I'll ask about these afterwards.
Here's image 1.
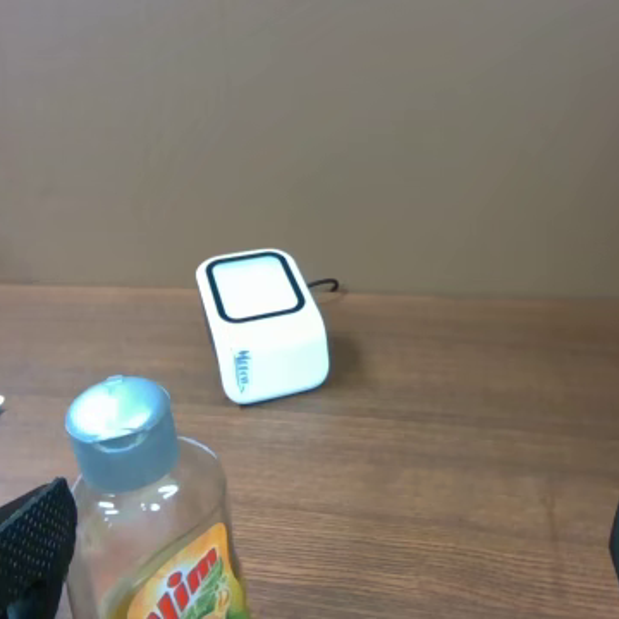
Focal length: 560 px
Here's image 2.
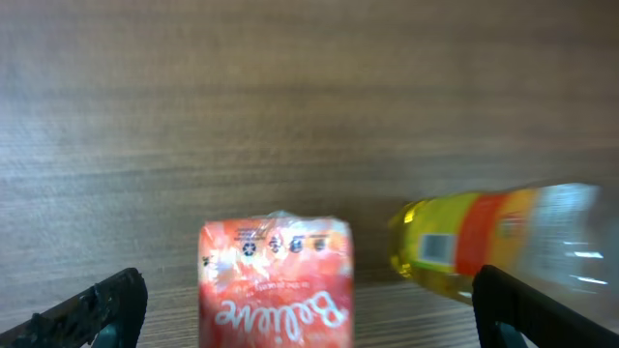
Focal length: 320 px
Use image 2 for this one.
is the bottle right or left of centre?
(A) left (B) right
B
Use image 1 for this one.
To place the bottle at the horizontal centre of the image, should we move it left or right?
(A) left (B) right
B
